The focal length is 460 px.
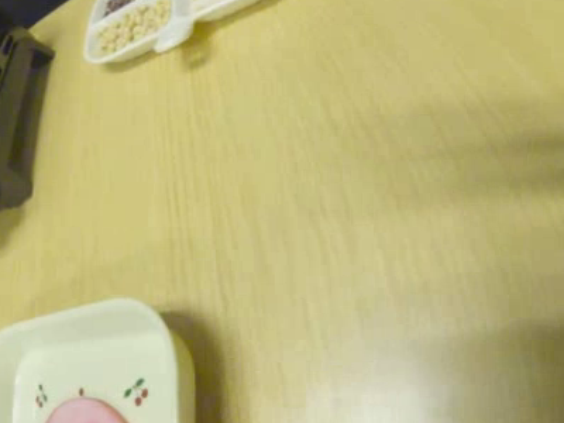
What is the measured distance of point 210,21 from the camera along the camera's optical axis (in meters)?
0.271

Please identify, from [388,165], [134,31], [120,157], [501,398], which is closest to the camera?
[501,398]

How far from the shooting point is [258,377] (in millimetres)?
156

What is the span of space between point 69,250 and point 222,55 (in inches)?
6.10

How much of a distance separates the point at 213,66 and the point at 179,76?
23 mm

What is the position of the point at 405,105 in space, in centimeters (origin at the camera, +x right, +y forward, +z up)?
(5.4, 18.6, 5.3)

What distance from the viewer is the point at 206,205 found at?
20.3 cm

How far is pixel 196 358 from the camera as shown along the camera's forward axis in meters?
0.169

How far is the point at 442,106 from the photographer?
0.179m

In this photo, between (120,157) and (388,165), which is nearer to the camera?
(388,165)

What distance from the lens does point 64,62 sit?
34.5cm

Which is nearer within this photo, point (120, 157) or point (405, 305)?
point (405, 305)

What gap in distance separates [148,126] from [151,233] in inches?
3.10

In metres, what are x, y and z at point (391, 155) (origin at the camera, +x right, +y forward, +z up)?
(0.044, 0.178, 0.027)

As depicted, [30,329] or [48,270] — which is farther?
[48,270]

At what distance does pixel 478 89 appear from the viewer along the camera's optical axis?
17.6 centimetres

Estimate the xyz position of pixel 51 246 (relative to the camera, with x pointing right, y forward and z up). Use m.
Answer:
(-0.134, 0.239, -0.019)

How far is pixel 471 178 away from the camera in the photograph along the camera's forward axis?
0.160 metres

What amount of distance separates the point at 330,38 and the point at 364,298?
0.496 ft

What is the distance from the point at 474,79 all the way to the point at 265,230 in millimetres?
121

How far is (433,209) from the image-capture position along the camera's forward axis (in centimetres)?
16.1

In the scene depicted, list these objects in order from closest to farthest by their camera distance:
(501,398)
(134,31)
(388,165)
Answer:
(501,398), (388,165), (134,31)

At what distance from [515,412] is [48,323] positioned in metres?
0.190
